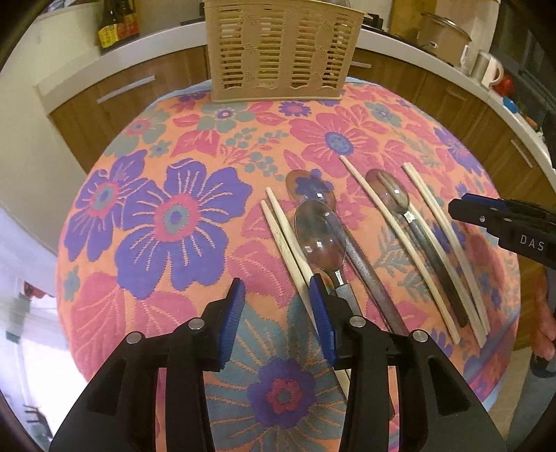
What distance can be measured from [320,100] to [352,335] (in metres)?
0.285

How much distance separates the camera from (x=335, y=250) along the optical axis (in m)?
0.136

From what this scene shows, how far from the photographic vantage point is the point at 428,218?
16.6 cm

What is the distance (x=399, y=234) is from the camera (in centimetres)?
15.2

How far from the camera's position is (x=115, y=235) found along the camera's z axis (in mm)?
138

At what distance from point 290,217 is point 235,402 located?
0.131 meters

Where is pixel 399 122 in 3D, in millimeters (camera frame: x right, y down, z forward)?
(180, -160, 249)

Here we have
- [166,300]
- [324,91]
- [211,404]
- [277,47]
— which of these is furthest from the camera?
[324,91]

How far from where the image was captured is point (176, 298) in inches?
4.79

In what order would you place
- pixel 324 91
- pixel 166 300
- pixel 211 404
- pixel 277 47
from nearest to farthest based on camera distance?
pixel 211 404, pixel 166 300, pixel 277 47, pixel 324 91

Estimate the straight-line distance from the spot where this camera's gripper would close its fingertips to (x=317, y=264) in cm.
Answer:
2.9

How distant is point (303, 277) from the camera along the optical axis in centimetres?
13.3

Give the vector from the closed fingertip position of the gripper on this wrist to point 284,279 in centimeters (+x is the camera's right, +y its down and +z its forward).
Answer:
(0.4, -0.4, 0.3)

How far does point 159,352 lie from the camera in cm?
6.4

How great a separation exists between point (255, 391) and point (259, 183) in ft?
0.490

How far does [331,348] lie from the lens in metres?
0.069

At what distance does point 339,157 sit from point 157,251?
17.8 cm

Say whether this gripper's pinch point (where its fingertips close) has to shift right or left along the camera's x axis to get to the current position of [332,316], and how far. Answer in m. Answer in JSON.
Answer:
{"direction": "right", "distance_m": 0.023}

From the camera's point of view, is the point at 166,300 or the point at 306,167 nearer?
the point at 166,300

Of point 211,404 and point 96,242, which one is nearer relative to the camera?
point 211,404

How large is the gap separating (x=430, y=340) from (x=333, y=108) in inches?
10.78

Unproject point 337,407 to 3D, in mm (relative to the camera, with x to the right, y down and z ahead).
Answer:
(36, 109, 94)

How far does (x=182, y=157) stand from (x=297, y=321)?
172 mm

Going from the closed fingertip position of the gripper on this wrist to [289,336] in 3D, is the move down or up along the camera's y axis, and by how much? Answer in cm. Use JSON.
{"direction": "down", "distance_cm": 2.8}

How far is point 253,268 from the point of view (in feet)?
0.445

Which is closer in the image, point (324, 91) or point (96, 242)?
point (96, 242)

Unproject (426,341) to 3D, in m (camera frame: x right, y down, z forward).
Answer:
(0.058, 0.043, 0.061)
